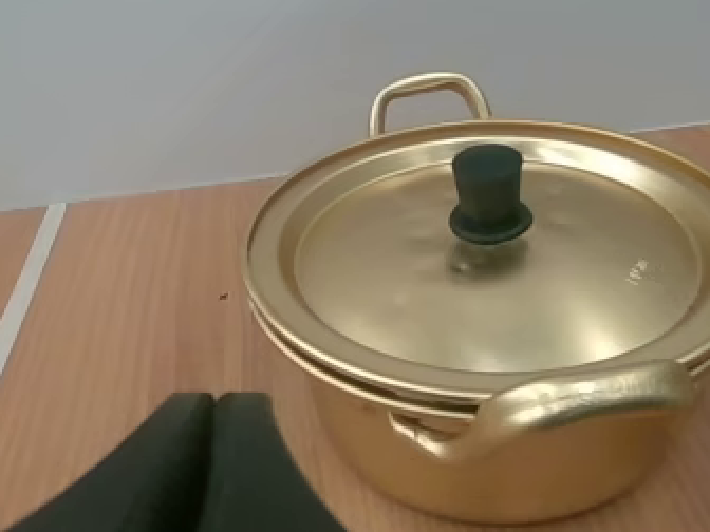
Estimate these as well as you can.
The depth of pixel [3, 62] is 434 millimeters.
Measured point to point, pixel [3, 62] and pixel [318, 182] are 223 millimeters apart.
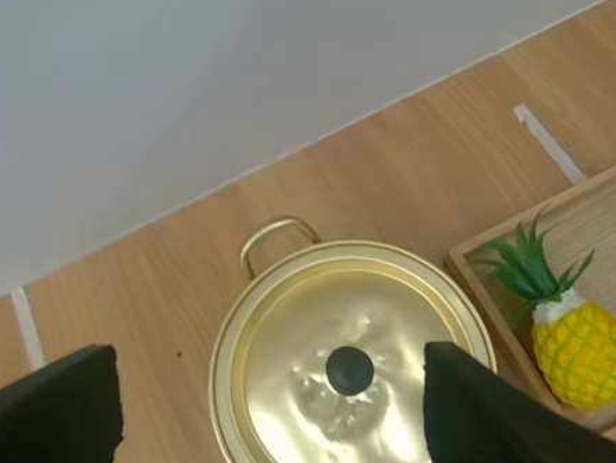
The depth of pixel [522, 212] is 398 millimeters.
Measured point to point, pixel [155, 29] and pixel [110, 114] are 68 millimeters apart.
